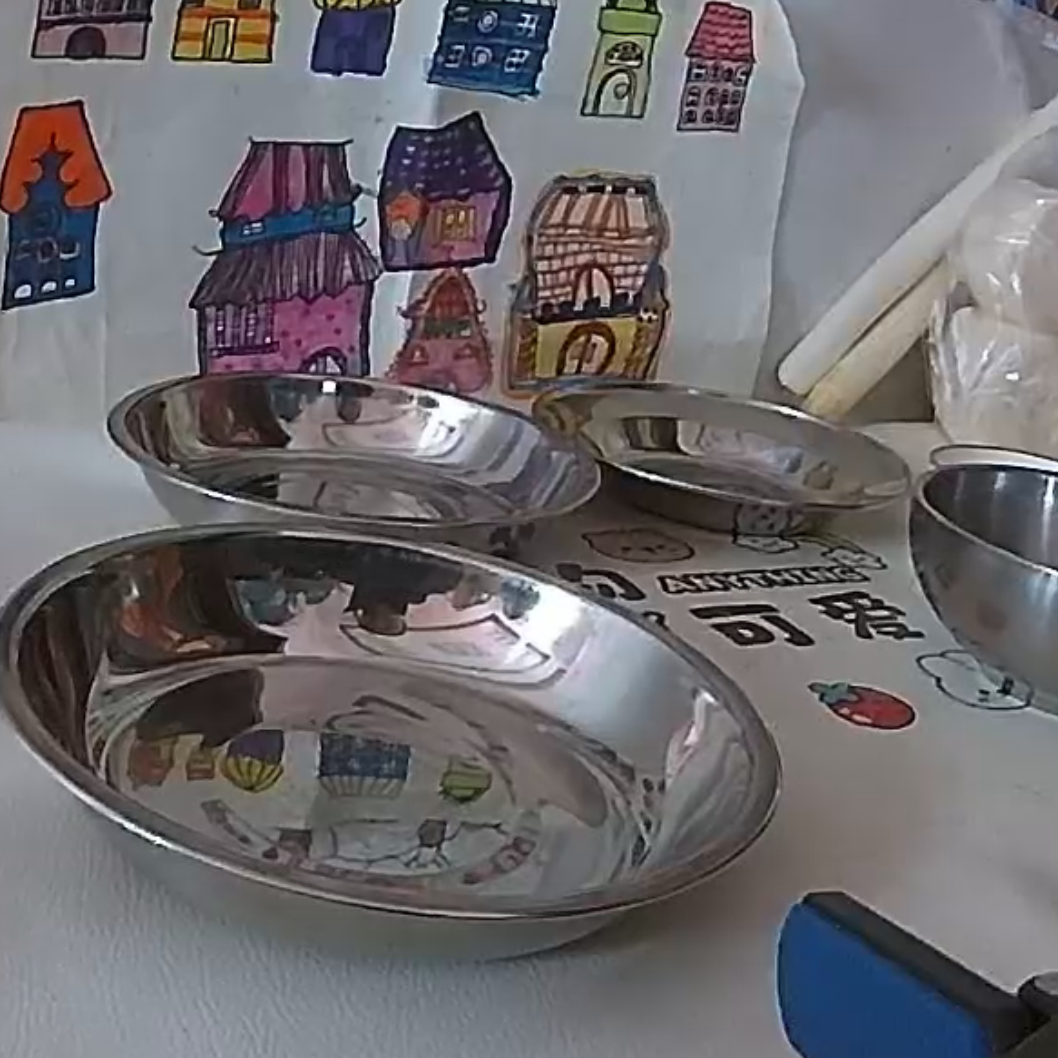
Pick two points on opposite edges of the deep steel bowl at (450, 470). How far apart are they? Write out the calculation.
Real size ~ 15.9 cm
Edge pixels: (111, 435), (597, 481)
Apparent size = sqrt((597 - 111)**2 + (481 - 435)**2) = 488 px
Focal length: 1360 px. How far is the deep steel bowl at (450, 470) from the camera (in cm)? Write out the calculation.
Distance = focal length * real size / apparent size = 1360 * 15.9 / 488 = 44.3 cm
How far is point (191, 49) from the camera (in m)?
0.495
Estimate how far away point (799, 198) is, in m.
0.613
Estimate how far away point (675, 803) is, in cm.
27.1
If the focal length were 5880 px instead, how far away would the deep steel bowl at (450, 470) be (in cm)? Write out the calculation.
Distance = focal length * real size / apparent size = 5880 * 15.9 / 488 = 191.6 cm
